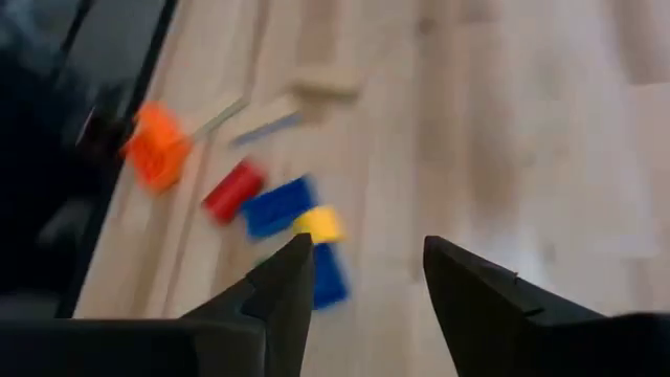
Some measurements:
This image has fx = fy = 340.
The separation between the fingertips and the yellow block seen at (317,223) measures 17 centimeters.
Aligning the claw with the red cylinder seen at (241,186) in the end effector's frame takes 10 centimeters left and 5 centimeters down.
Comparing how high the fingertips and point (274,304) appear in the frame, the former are higher.
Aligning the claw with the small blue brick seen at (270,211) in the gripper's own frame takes 7 centimeters left and 6 centimeters down.
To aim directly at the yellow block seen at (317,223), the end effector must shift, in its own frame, down.
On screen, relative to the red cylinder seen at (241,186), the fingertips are lower.
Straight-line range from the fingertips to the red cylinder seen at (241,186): 22 centimeters.
